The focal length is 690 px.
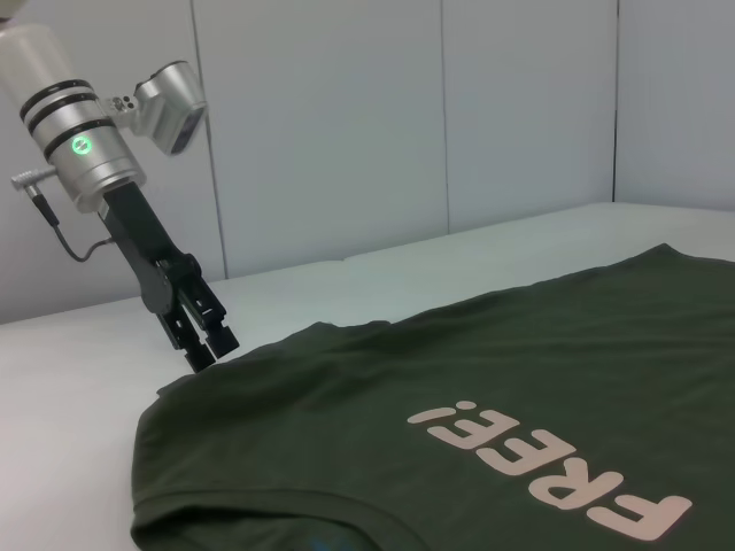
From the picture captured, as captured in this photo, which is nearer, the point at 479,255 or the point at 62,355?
the point at 62,355

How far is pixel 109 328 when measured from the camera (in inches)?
28.66

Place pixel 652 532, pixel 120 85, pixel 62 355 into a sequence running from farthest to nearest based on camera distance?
pixel 120 85 → pixel 62 355 → pixel 652 532

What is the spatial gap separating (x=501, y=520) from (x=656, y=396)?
0.603ft

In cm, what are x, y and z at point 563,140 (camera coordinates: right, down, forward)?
(33.8, -24.7, 124.9)

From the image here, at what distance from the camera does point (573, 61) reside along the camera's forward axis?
1.230 metres

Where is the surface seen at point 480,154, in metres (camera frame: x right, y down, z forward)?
(0.176, -0.206, 1.154)

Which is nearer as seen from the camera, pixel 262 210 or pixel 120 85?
pixel 120 85

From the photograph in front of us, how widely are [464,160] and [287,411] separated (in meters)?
0.747

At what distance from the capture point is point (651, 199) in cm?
127.1

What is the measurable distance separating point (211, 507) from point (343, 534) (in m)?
0.073

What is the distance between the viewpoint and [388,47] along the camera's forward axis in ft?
3.366

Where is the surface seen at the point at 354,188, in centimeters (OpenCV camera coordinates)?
(-3.0, -13.4, 103.2)

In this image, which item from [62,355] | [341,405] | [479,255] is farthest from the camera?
[479,255]

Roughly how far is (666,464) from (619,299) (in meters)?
0.333

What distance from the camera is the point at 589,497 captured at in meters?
0.358

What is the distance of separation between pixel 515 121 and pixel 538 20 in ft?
0.555

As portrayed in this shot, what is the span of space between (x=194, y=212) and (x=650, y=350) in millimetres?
591

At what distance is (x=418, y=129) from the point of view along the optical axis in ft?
3.538

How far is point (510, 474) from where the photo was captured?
1.258 ft

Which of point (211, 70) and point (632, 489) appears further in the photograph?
point (211, 70)

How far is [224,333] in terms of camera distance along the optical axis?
20.43 inches

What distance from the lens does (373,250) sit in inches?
42.03
